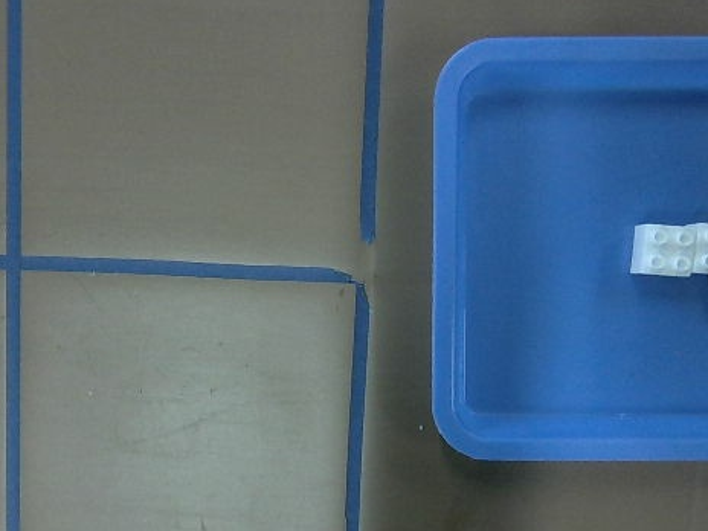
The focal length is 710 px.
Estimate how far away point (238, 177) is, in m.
0.476
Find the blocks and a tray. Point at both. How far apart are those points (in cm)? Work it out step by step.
Blocks: pixel (690, 251), depth ≈ 45.4 cm
Tray: pixel (556, 357), depth ≈ 48.3 cm
Gap across the image ≈ 10.4 cm
Depth gap = 48.3 - 45.4 = 2.9 cm
Distance = √(gap across the image² + depth gap²) = √(10.4² + 2.9²) = 10.8 cm
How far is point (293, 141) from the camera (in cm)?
47.3
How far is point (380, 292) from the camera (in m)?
0.481
